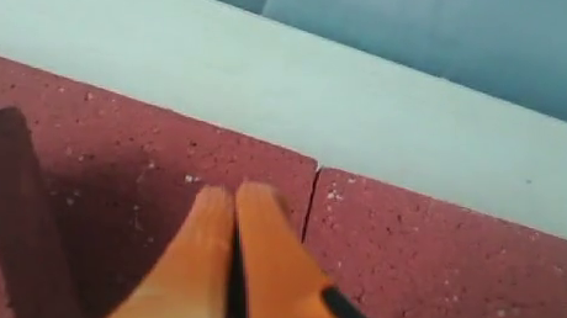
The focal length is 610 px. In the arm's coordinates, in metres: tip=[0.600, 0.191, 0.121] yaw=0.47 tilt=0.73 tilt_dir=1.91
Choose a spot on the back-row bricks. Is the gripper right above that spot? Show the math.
Back-row bricks: at (465, 280)
Spot straight below the gripper: (197, 261)
Error right in the picture: about 0.099 m
Error up in the picture: about -0.004 m
Picture right, in the arm's axes = (cos(yaw), sin(yaw)) = (cos(0.47), sin(0.47)) = (0.892, 0.453)
Picture up, in the arm's axes = (-sin(yaw), cos(yaw)) = (-0.453, 0.892)
Move = error right * picture right + error up * picture up = 0.099 * (0.892, 0.453) + (-0.004) * (-0.453, 0.892) = (0.090, 0.041) m
New position = tip + move = (0.600, 0.191) + (0.090, 0.041) = (0.690, 0.232) m
Length of the move = sqrt(0.090^2 + 0.041^2) = 0.099 m
Lined up (within 0.02 m)? 0.099 >= 0.02, so no
